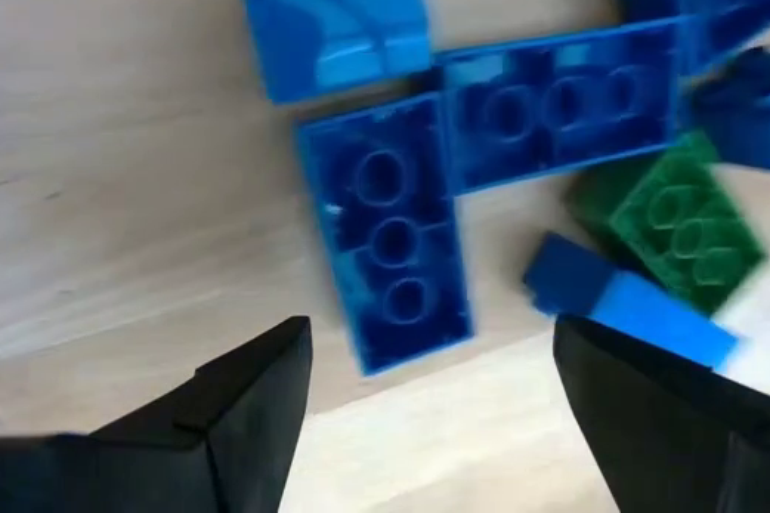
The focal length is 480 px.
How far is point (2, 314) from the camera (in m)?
0.109
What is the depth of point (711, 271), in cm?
14.9
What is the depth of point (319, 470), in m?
0.155
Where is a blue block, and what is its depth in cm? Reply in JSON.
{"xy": [373, 150], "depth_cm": 10.2}
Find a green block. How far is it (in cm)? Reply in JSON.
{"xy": [652, 203], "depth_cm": 13.3}
